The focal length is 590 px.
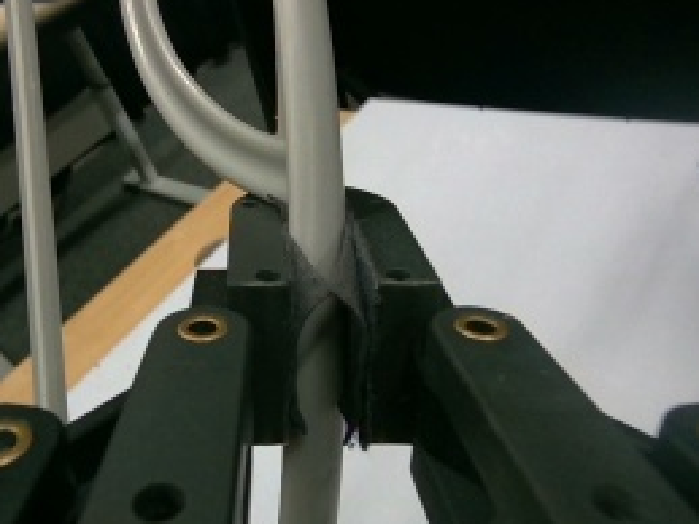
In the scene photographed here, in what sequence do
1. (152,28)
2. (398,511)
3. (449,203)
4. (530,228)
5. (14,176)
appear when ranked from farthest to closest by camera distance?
(14,176)
(449,203)
(530,228)
(398,511)
(152,28)

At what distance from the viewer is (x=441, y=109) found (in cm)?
60.6

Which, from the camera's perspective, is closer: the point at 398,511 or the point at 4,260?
the point at 398,511

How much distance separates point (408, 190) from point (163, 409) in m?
0.472

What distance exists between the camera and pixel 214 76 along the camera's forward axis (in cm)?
249.5

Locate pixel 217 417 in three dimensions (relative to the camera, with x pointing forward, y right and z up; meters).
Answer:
(0.060, -0.014, -0.016)

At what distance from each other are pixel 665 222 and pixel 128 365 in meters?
0.398

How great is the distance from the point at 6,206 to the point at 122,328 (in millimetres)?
1409

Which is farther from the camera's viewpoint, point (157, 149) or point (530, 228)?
point (157, 149)

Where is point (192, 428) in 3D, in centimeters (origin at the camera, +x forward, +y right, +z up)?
(5.8, -1.6, -1.7)

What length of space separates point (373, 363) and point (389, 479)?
267 millimetres

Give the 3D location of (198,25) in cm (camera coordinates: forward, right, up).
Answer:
(244.7, -65.1, 101.4)

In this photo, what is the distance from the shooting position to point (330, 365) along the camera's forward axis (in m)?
0.094

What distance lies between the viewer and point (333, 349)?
0.093m

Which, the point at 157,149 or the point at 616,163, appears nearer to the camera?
the point at 616,163

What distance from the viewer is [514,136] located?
0.544 m

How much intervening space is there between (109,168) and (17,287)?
627 mm

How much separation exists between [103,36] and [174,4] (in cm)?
36.7

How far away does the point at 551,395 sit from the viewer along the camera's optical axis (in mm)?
68

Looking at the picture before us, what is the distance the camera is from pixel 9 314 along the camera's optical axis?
1659 millimetres

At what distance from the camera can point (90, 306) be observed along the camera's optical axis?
1.704 ft

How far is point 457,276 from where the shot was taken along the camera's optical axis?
43.2 centimetres

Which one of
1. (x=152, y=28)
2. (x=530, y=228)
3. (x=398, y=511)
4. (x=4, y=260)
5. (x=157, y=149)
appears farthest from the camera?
(x=157, y=149)
